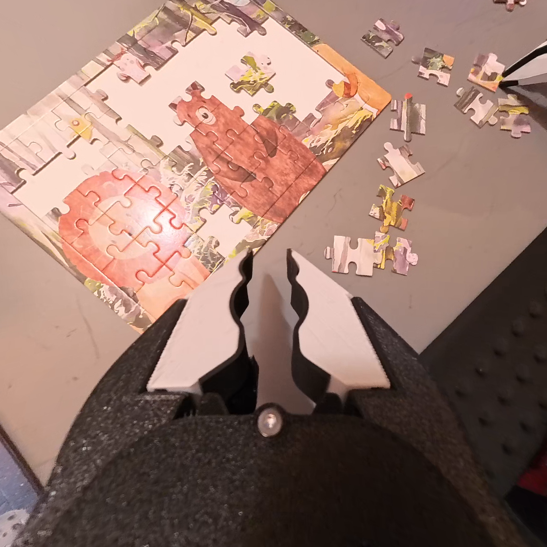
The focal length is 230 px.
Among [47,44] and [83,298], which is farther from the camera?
[47,44]

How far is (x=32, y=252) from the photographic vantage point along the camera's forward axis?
172mm

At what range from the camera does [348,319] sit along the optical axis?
0.083 meters

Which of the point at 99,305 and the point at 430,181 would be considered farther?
the point at 430,181

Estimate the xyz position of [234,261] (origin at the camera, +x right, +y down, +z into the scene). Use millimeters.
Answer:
(-20, -6, 119)

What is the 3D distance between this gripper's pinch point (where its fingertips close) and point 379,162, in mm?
139

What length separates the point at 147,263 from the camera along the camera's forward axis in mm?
178

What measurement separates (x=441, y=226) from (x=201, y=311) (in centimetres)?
21.8

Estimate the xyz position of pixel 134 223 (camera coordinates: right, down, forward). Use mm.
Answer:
(-110, -40, 181)

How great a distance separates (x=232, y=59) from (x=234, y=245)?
17.4 centimetres

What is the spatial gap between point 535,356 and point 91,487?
26.4 centimetres

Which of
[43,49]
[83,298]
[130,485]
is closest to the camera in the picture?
[130,485]

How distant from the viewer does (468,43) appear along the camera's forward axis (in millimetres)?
235

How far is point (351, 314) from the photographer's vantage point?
3.37 inches

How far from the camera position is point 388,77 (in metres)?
0.221

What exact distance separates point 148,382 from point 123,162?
0.636 feet

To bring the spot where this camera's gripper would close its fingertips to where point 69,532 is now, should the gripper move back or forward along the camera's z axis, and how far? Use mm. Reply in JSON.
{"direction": "back", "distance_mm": 115}

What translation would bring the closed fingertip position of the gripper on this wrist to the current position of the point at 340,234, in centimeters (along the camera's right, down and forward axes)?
(5.7, -1.9, 4.3)

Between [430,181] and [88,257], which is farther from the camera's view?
[430,181]

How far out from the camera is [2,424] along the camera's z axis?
6.08 inches

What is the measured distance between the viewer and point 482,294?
190 mm

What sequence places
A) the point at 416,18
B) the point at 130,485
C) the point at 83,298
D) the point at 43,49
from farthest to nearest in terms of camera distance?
1. the point at 416,18
2. the point at 43,49
3. the point at 83,298
4. the point at 130,485

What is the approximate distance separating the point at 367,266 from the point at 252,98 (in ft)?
0.592

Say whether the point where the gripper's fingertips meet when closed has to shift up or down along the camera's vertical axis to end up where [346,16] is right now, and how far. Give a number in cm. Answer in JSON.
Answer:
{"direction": "up", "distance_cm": 24.0}

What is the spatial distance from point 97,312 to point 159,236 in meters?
0.072

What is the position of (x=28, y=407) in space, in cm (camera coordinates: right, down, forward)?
(-16.8, 9.2, 15.7)

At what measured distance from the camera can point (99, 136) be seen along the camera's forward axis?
189 millimetres
